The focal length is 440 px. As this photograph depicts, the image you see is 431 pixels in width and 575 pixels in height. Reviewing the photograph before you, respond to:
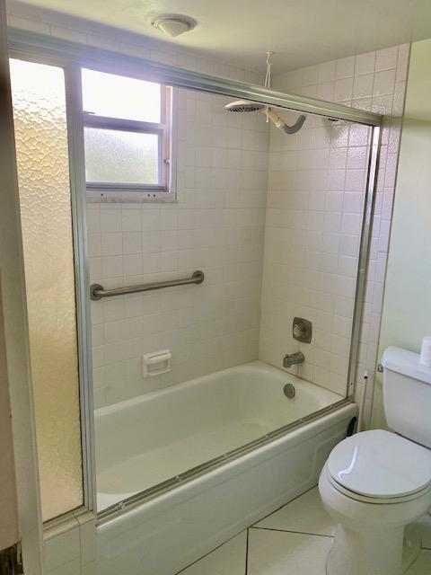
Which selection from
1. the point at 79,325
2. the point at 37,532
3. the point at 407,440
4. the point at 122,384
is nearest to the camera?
the point at 37,532

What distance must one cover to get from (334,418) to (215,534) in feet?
2.71

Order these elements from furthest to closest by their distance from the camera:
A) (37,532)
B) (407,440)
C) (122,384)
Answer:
(122,384) → (407,440) → (37,532)

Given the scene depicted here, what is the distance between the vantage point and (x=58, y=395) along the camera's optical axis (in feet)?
4.22

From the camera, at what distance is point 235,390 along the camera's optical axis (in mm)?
2777

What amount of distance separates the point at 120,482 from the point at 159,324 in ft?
2.68

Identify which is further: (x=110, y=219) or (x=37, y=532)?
(x=110, y=219)

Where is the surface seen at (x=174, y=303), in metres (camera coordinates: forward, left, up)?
(2.47, 0.23, -0.09)

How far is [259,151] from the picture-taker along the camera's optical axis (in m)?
2.62

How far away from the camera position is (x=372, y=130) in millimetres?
2146

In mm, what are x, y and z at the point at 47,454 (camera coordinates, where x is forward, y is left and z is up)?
(1294, 498, -492)

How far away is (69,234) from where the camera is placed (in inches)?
47.5

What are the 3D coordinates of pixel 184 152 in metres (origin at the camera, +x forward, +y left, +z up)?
(2.31, 0.16, 0.71)

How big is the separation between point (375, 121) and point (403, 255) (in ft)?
2.14

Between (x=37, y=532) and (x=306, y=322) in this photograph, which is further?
(x=306, y=322)

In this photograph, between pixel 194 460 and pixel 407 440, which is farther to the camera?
pixel 194 460

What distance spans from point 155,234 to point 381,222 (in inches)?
45.0

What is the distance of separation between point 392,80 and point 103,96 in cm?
135

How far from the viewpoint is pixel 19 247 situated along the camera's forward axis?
1.26 ft

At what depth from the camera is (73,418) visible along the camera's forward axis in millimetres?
1343

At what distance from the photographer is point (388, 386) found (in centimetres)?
201

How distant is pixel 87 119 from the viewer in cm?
202

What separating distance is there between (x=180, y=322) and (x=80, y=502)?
122 centimetres
